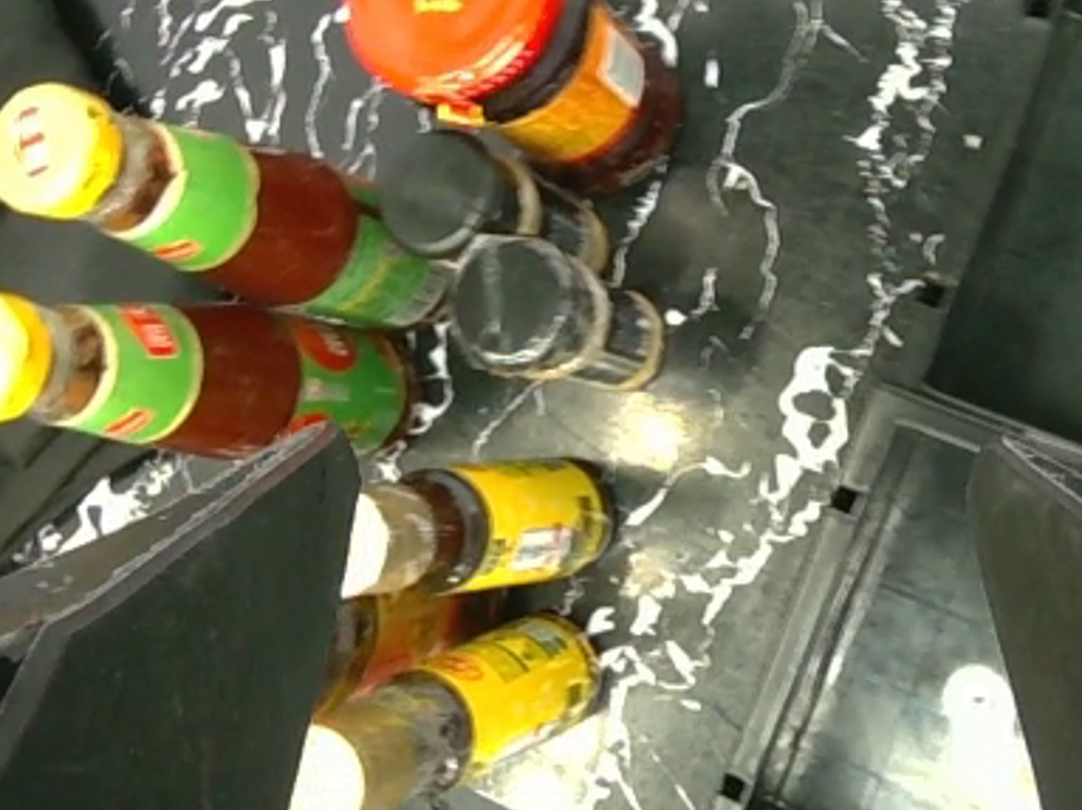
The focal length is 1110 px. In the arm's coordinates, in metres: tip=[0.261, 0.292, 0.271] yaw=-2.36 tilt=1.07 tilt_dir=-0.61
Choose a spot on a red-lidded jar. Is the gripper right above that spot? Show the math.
Red-lidded jar: at (478, 23)
Spot straight below the gripper: (855, 494)
Gap right in the image ≈ -0.087 m
Gap up in the image ≈ 0.128 m
Image right, in the arm's axes = (cos(yaw), sin(yaw)) = (cos(-2.36), sin(-2.36)) = (-0.710, -0.704)
Image up, in the arm's axes = (-sin(yaw), cos(yaw)) = (0.704, -0.710)
Move = gap right × image right + gap up × image up = -0.087 × (-0.710, -0.704) + 0.128 × (0.704, -0.710) = (0.152, -0.030) m
Goal = tip + move = (0.261, 0.292) + (0.152, -0.030) = (0.413, 0.262) m
Length of the move = √(0.152² + (-0.030)²) = 0.155 m
Lined up (within 0.02 m)? 0.155 ≥ 0.02, so no
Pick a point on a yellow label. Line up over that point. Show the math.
Yellow label: at (524, 681)
Spot straight below the gripper: (855, 494)
Gap right in the image ≈ -0.111 m
Gap up in the image ≈ -0.058 m
Image right, in the arm's axes = (cos(yaw), sin(yaw)) = (cos(-2.36), sin(-2.36)) = (-0.710, -0.704)
Image up, in the arm's axes = (-sin(yaw), cos(yaw)) = (0.704, -0.710)
Move = gap right × image right + gap up × image up = -0.111 × (-0.710, -0.704) + (-0.058) × (0.704, -0.710) = (0.038, 0.119) m
Goal = tip + move = (0.261, 0.292) + (0.038, 0.119) = (0.299, 0.411) m
Length of the move = √(0.038² + 0.119²) = 0.125 m
Lined up already (within 0.02 m)? 0.125 ≥ 0.02, so no
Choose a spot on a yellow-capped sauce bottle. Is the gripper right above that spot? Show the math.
Yellow-capped sauce bottle: at (261, 221)
Spot straight below the gripper: (855, 494)
Gap right in the image ≈ -0.166 m
Gap up in the image ≈ 0.083 m
Image right, in the arm's axes = (cos(yaw), sin(yaw)) = (cos(-2.36), sin(-2.36)) = (-0.710, -0.704)
Image up, in the arm's axes = (-sin(yaw), cos(yaw)) = (0.704, -0.710)
Move = gap right × image right + gap up × image up = -0.166 × (-0.710, -0.704) + 0.083 × (0.704, -0.710) = (0.176, 0.058) m
Goal = tip + move = (0.261, 0.292) + (0.176, 0.058) = (0.437, 0.350) m
Length of the move = √(0.176² + 0.058²) = 0.185 m
Lined up (within 0.02 m)? 0.185 ≥ 0.02, so no
